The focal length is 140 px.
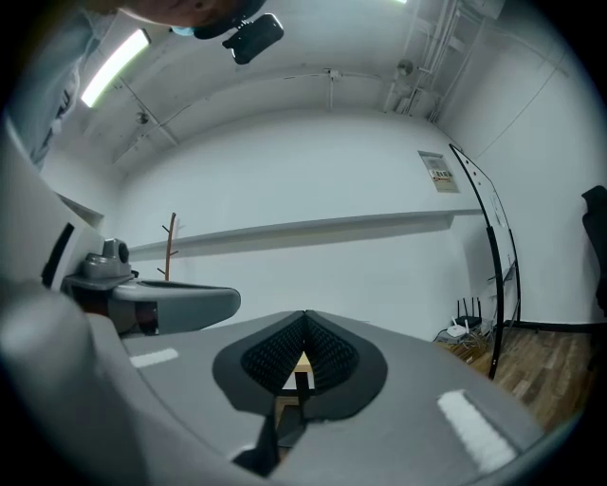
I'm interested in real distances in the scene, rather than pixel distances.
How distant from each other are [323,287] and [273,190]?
86.2 cm

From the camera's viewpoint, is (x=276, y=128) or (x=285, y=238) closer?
(x=285, y=238)

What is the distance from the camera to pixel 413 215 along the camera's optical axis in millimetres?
1064

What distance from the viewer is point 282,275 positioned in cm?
109.0

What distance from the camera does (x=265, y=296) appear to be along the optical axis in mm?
1058

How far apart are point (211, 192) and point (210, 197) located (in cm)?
6.2

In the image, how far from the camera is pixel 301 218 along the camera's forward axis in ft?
3.397

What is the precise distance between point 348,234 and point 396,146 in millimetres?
1111

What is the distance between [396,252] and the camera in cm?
106.0

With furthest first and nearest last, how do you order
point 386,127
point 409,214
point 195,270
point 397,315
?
point 386,127
point 195,270
point 409,214
point 397,315

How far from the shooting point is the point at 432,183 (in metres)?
1.047

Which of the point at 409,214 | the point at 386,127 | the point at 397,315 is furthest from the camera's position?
the point at 386,127

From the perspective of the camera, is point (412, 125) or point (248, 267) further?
point (412, 125)

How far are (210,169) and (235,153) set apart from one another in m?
0.323

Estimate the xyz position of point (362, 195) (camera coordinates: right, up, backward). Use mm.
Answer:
(454, 357, -1054)

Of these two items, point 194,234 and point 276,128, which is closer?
point 194,234

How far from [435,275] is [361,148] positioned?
1.347 meters

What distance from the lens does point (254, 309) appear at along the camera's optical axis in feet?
3.397

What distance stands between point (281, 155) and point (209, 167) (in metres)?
0.813

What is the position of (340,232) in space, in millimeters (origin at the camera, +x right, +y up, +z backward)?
(286, 68, -1144)

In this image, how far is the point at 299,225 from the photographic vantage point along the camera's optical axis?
111.0 centimetres

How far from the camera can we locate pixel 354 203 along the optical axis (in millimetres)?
1039

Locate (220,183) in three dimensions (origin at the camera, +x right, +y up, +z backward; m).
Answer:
(-0.801, 0.540, -1.197)
